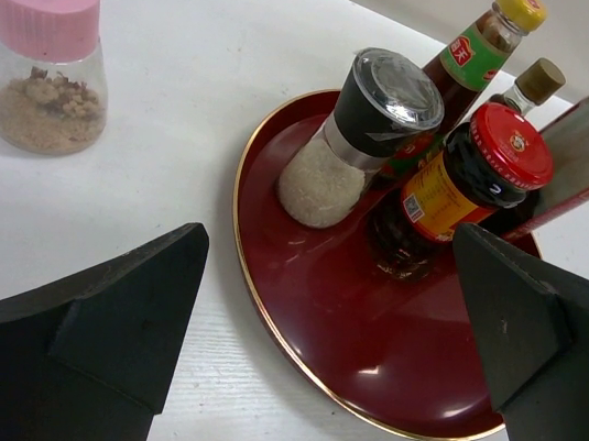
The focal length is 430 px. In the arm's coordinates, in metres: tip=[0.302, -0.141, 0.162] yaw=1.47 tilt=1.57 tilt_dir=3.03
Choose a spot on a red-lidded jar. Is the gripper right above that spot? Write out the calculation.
Red-lidded jar: pixel (493, 160)
Going straight down, the gripper lands at: (210, 354)
Offset right in the image ≈ 0.117 m
Offset up in the image ≈ 0.094 m
Image right, in the arm's axes = (cos(yaw), sin(yaw)) = (cos(1.47), sin(1.47)) = (0.101, 0.995)
Image up, in the arm's axes = (-sin(yaw), cos(yaw)) = (-0.995, 0.101)
Move = offset right * image right + offset up * image up = 0.117 * (0.101, 0.995) + 0.094 * (-0.995, 0.101) = (-0.082, 0.126) m
Target = tip + move = (0.302, -0.141) + (-0.082, 0.126) = (0.220, -0.015) m
Length of the move = sqrt((-0.082)^2 + 0.126^2) = 0.150 m
Lined up (within 0.02 m)? 0.150 >= 0.02, so no
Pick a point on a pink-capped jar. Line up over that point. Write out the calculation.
Pink-capped jar: pixel (53, 90)
Going straight down, the gripper lands at: (210, 354)
Offset right in the image ≈ -0.123 m
Offset up in the image ≈ 0.106 m
Image right, in the arm's axes = (cos(yaw), sin(yaw)) = (cos(1.47), sin(1.47)) = (0.101, 0.995)
Image up, in the arm's axes = (-sin(yaw), cos(yaw)) = (-0.995, 0.101)
Move = offset right * image right + offset up * image up = -0.123 * (0.101, 0.995) + 0.106 * (-0.995, 0.101) = (-0.118, -0.112) m
Target = tip + move = (0.302, -0.141) + (-0.118, -0.112) = (0.184, -0.253) m
Length of the move = sqrt((-0.118)^2 + (-0.112)^2) = 0.163 m
Lined up before moving (within 0.02 m)? 0.163 >= 0.02, so no
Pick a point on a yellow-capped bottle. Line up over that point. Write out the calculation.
Yellow-capped bottle: pixel (464, 68)
Going straight down, the gripper lands at: (210, 354)
Offset right in the image ≈ 0.102 m
Offset up in the image ≈ 0.165 m
Image right, in the arm's axes = (cos(yaw), sin(yaw)) = (cos(1.47), sin(1.47)) = (0.101, 0.995)
Image up, in the arm's axes = (-sin(yaw), cos(yaw)) = (-0.995, 0.101)
Move = offset right * image right + offset up * image up = 0.102 * (0.101, 0.995) + 0.165 * (-0.995, 0.101) = (-0.154, 0.118) m
Target = tip + move = (0.302, -0.141) + (-0.154, 0.118) = (0.148, -0.023) m
Length of the move = sqrt((-0.154)^2 + 0.118^2) = 0.194 m
Lined up before moving (within 0.02 m)? 0.194 >= 0.02, so no
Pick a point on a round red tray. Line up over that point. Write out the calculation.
Round red tray: pixel (385, 344)
Going straight down, the gripper lands at: (210, 354)
Offset right in the image ≈ 0.120 m
Offset up in the image ≈ 0.023 m
Image right, in the arm's axes = (cos(yaw), sin(yaw)) = (cos(1.47), sin(1.47)) = (0.101, 0.995)
Image up, in the arm's axes = (-sin(yaw), cos(yaw)) = (-0.995, 0.101)
Move = offset right * image right + offset up * image up = 0.120 * (0.101, 0.995) + 0.023 * (-0.995, 0.101) = (-0.011, 0.122) m
Target = tip + move = (0.302, -0.141) + (-0.011, 0.122) = (0.291, -0.019) m
Length of the move = sqrt((-0.011)^2 + 0.122^2) = 0.122 m
Lined up before moving (within 0.02 m)? 0.122 >= 0.02, so no
